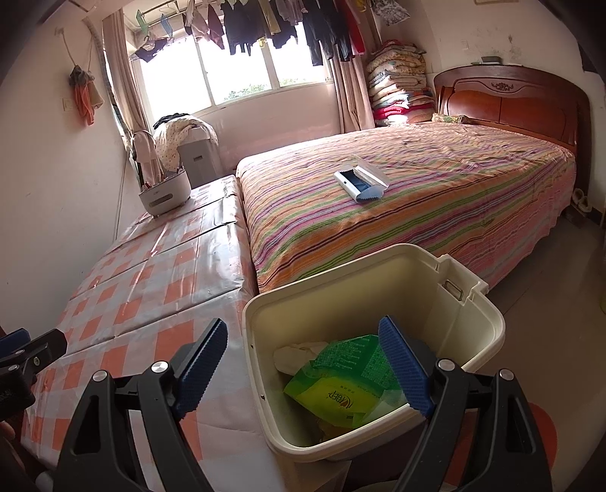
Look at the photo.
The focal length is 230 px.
Operator: How far is point 205,254 from the striped bed at 417,197 in cm?
Robot: It's about 39.2 centimetres.
Operator: which of the striped bed at 417,197 and the spot at 295,354 does the camera see from farther away
Robot: The striped bed, by depth.
Operator: I need to know if the cream plastic bin at 477,318 is closer than 39 centimetres to the camera. Reply YES or NO.
Robot: YES
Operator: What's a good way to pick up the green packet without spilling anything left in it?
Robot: Grip it gently and keep it upright
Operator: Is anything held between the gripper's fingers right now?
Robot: No, the fingers are open and don't appear to be gripping anything.
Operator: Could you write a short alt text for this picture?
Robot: Gripper over an open bin in a bedroom
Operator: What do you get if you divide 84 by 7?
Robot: Dividing 84 by 7 gives 12.
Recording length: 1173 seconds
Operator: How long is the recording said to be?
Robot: 1173 seconds
